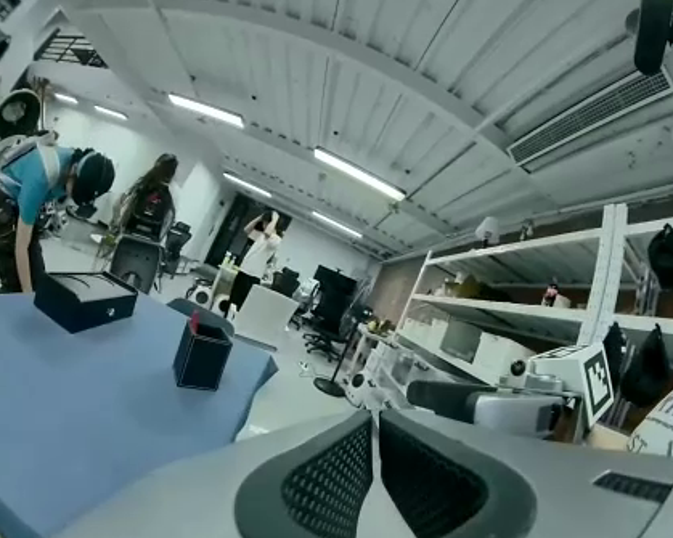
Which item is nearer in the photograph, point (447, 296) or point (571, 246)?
point (571, 246)

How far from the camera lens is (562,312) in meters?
0.853

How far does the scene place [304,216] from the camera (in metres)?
5.308

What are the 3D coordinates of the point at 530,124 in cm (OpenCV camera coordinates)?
(147.0, -119.5, 141.5)

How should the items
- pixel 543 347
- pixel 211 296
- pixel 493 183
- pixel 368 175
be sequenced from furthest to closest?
pixel 211 296
pixel 368 175
pixel 493 183
pixel 543 347

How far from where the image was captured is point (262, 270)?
3125 millimetres

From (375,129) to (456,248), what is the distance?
6.889 ft

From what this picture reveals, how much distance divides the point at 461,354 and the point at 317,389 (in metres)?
1.744

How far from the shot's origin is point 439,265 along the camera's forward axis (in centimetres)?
245.8

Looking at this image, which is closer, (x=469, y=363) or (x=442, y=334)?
(x=469, y=363)

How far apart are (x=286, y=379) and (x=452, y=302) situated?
6.241 feet

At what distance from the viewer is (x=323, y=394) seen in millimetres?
2461

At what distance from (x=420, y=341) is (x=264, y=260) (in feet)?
7.055

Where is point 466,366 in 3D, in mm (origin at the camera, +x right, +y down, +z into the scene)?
(794, 601, 1279)

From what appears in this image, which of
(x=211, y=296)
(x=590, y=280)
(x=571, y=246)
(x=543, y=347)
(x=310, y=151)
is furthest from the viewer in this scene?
(x=310, y=151)

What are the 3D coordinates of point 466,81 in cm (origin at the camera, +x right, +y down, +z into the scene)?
(91.1, -144.2, 142.8)

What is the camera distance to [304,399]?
7.259 ft

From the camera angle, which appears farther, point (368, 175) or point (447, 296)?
point (368, 175)

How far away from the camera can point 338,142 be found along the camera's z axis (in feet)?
10.153

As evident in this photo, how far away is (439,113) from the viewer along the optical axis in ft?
5.410

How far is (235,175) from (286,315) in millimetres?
4155

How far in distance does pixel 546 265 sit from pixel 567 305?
346 millimetres

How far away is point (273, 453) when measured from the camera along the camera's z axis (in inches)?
2.44
